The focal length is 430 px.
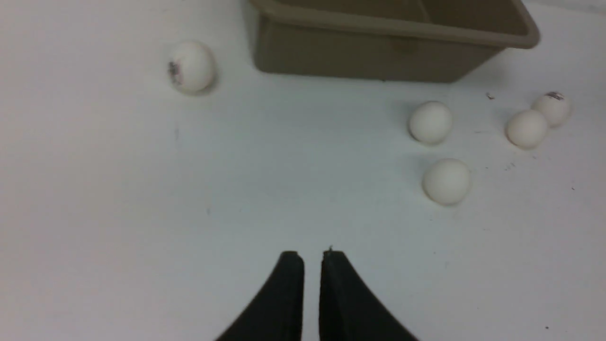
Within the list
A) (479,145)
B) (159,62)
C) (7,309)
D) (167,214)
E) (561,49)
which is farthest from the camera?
(561,49)

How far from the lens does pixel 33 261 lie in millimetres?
268

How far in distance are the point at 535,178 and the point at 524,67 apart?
20.3 centimetres

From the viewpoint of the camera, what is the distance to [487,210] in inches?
16.57

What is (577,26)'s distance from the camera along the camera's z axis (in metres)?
0.732

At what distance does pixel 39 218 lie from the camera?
0.924 ft

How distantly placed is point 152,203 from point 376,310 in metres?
0.260

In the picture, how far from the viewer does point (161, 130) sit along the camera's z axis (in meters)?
0.347

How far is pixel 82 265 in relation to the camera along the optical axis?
27.6cm

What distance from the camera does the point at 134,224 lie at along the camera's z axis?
30.0cm

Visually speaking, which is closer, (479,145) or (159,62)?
(159,62)

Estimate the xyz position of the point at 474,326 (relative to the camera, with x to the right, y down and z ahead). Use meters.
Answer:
(0.137, 0.121, 0.347)

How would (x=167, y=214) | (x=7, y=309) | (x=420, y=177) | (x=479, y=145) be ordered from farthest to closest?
(x=479, y=145) > (x=420, y=177) > (x=167, y=214) > (x=7, y=309)

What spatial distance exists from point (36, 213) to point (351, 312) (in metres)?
0.273

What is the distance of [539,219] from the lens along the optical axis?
1.440ft

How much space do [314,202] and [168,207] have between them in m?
0.116

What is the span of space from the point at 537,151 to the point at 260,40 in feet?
1.157

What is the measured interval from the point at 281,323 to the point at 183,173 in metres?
0.271

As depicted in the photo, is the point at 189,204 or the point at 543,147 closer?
the point at 189,204

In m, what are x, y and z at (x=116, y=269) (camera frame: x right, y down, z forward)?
(-0.124, 0.061, 0.282)

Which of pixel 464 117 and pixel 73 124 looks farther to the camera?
pixel 464 117

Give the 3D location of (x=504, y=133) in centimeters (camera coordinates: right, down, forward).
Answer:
(23.2, -4.9, 49.8)

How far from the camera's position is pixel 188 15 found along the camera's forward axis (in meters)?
0.427
